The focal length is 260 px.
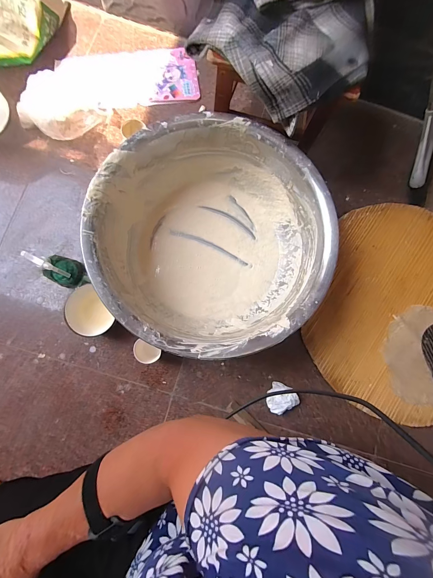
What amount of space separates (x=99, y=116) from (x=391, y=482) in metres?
1.07

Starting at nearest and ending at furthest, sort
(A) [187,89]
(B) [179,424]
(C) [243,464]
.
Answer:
(C) [243,464]
(B) [179,424]
(A) [187,89]

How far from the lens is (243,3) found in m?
0.60

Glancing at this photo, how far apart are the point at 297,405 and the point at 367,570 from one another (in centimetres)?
71.1

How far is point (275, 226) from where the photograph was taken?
84.9cm

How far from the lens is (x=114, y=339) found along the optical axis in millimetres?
780

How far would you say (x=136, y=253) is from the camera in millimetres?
799

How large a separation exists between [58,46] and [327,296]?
1.22 m

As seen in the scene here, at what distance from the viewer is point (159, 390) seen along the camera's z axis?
2.531ft

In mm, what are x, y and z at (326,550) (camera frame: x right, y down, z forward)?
(51, 120, 122)

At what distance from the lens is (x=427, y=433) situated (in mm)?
808

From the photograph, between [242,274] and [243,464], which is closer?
[243,464]

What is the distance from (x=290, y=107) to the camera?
0.61 metres

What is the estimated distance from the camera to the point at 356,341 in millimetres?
801

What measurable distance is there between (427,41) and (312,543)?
1073 millimetres

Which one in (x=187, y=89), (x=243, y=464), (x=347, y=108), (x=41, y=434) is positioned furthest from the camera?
(x=187, y=89)

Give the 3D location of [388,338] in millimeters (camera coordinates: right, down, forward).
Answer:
(525, 149, 805)

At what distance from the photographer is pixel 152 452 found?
280mm

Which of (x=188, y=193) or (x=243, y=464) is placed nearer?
(x=243, y=464)

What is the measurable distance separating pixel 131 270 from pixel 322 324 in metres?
0.59

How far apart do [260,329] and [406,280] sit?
552 millimetres

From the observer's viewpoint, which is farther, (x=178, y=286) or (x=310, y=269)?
(x=178, y=286)

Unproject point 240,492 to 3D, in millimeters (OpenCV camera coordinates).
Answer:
(16, 135, 176)
